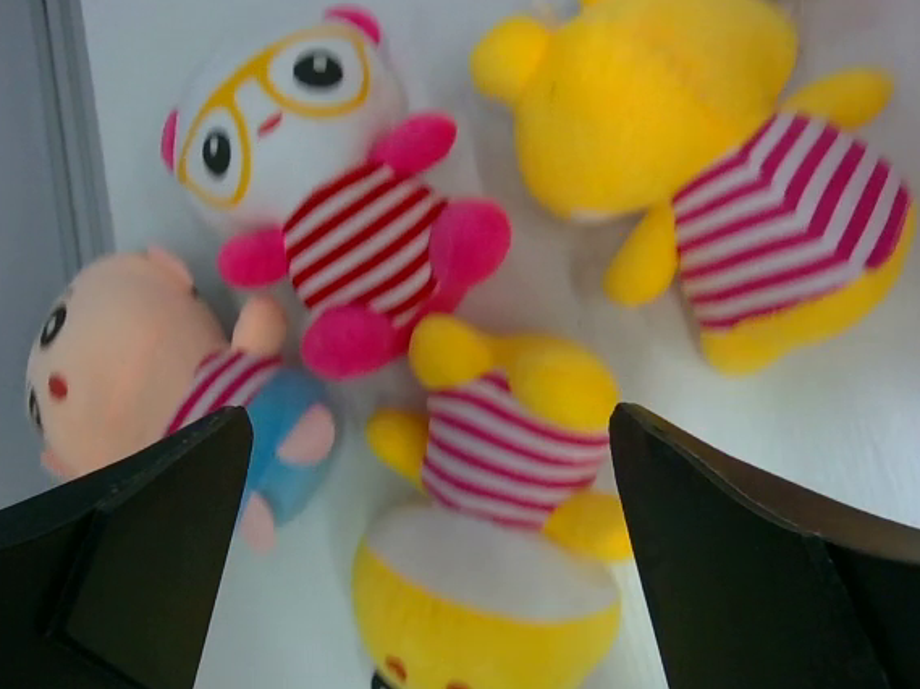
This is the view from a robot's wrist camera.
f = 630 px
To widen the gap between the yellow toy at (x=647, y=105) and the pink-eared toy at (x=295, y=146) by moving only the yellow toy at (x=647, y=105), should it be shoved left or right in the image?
Right.
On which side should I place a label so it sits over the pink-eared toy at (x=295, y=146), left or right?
Left.
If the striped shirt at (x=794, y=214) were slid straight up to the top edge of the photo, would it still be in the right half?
Yes.
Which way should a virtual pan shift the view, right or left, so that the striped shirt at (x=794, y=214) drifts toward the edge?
Left.
